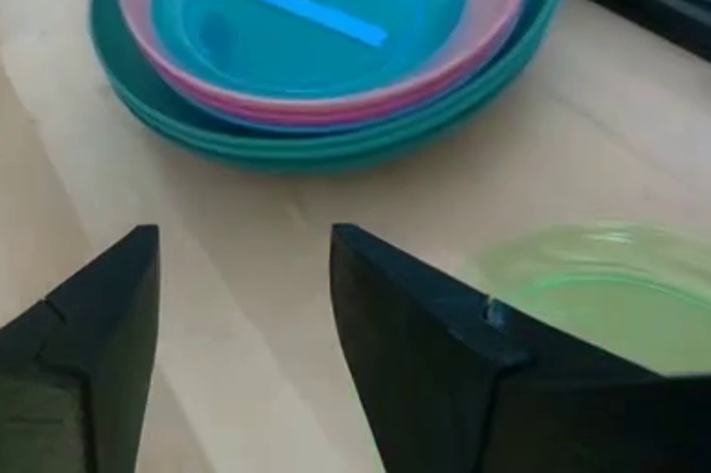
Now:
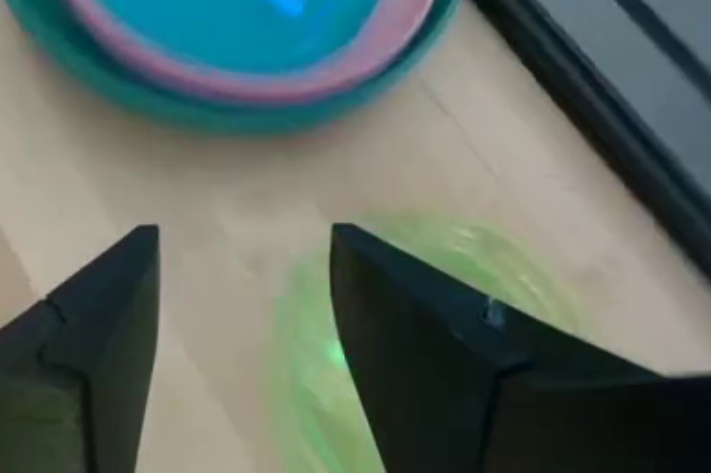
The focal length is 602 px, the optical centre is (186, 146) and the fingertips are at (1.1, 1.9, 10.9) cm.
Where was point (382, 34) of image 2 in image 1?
[474, 27]
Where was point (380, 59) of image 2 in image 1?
[476, 48]
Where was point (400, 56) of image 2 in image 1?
[504, 46]
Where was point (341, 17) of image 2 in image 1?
[430, 30]
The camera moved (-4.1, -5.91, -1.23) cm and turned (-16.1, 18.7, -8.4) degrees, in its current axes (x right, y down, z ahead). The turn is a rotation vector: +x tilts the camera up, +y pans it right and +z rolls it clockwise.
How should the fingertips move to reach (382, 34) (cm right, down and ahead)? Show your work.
In image 1: (474, 27)
Lens distortion: small
Corrected for the turn = (474, 27) rotated by (16.1, -18.7, 8.4) degrees = (298, -112)
Parallax in y = -112 - 34 = -146 px
Pixels from centre = -112 - 146 = -258 px
Depth = (focal length * move down - pixels from centre * move ahead) / parallax = (602 * (-5.91) - (-258) * (-1.23)) / (-146) = (-3557.82 - 317.34) / (-146) = -3875.16 / (-146) = 26.5 cm
Right of the camera = (x - centre x) * depth / focal length = (382 - 186) * 26.5 / 602 = 8.6 cm
Down from the camera = (y - centre y) * depth / focal length = (34 - 146) * 26.5 / 602 = -4.9 cm
From the fingertips = (right, down, depth) - fingertips = (8.6, -4.9, 26.5) - (1.1, 1.9, 10.9) = (7.5, -6.8, 15.6) cm
Is that point where the fingertips would close? no
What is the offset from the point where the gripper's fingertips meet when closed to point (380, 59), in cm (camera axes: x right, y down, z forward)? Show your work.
In image 1: (476, 48)
Lens distortion: small
Corrected for the turn = (476, 48) rotated by (16.1, -18.7, 8.4) degrees = (295, -90)
Parallax in y = -90 - 59 = -149 px
Pixels from centre = -90 - 146 = -236 px
Depth = (focal length * move down - pixels from centre * move ahead) / parallax = (602 * (-5.91) - (-236) * (-1.23)) / (-149) = (-3557.82 - 290.28) / (-149) = -3848.1 / (-149) = 25.8 cm
Right of the camera = (x - centre x) * depth / focal length = (380 - 186) * 25.8 / 602 = 8.3 cm
Down from the camera = (y - centre y) * depth / focal length = (59 - 146) * 25.8 / 602 = -3.7 cm
From the fingertips = (right, down, depth) - fingertips = (8.3, -3.7, 25.8) - (1.1, 1.9, 10.9) = (7.2, -5.6, 14.9) cm
Is that point where the fingertips would close? no
